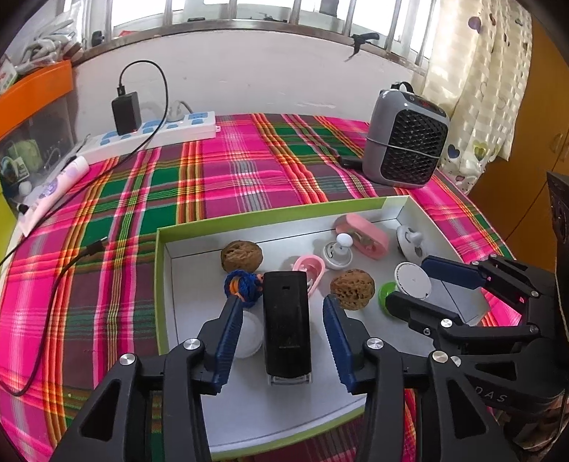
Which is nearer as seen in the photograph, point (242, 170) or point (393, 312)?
point (393, 312)

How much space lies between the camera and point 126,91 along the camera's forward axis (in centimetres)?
33.1

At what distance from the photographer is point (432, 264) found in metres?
0.154

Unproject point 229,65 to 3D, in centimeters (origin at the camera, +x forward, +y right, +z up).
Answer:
(38.4, -11.7, 36.5)

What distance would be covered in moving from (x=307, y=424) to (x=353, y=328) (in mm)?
76

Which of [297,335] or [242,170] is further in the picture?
[242,170]

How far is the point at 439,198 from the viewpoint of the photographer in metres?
0.301

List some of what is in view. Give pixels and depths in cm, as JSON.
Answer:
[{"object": "black flip case", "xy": [286, 320], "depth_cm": 11.3}, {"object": "green-rimmed box", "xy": [161, 272], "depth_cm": 13.0}]

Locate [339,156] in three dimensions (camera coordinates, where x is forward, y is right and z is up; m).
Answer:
(0.312, 0.080, 0.110)

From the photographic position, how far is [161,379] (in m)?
0.059

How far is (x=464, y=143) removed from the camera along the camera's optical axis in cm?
52.7

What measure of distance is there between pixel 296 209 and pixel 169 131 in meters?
0.259

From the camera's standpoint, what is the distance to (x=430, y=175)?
10.52 inches

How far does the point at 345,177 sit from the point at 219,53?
38.8cm

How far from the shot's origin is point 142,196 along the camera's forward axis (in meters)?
0.214

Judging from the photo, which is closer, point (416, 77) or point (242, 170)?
point (242, 170)

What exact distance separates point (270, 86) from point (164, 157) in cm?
32.0

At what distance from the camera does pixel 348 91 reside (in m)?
0.500
